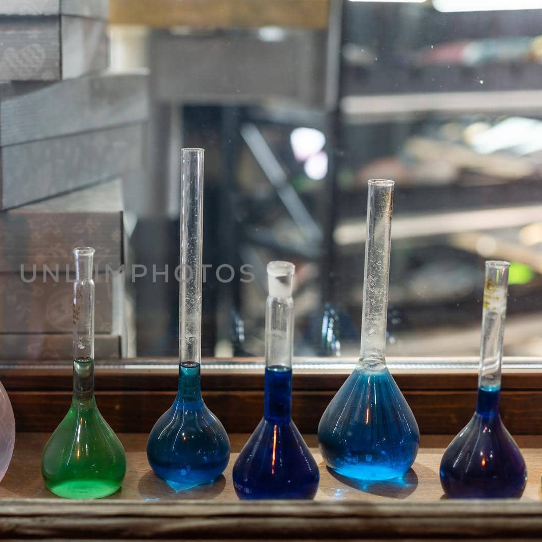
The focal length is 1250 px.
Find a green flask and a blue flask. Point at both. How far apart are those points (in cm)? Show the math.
Green flask: at (85, 425), depth ≈ 90.5 cm
Blue flask: at (277, 429), depth ≈ 87.1 cm
Offset in the image plane ≈ 13.5 cm
Depth offset = 90.5 - 87.1 = 3.4 cm
Straight-line distance = √(offset in the image plane² + depth offset²) = √(13.5² + 3.4²) = 13.9 cm
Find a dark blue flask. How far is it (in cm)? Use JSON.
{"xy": [486, 430], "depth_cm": 88.0}
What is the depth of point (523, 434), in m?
1.018
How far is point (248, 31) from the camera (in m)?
1.079
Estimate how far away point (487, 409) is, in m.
0.880
